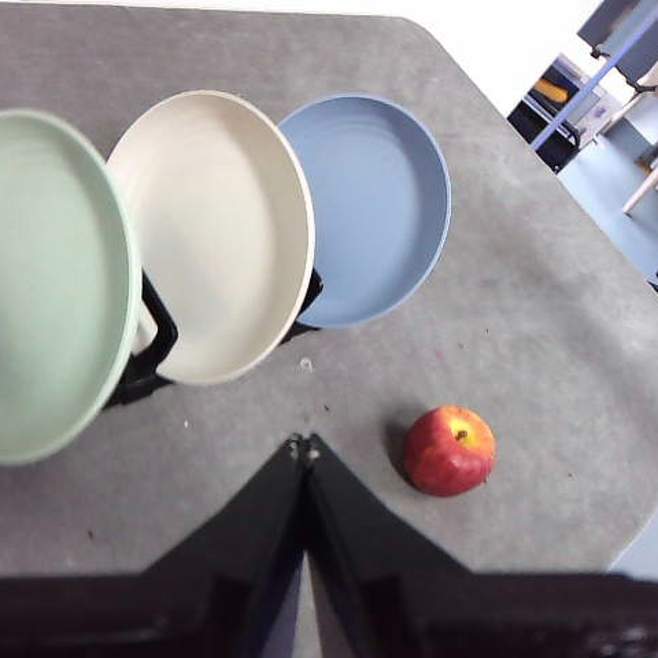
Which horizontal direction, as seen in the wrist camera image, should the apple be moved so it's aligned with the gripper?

left

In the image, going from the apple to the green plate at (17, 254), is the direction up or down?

up

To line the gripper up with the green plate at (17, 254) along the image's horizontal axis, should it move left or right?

left

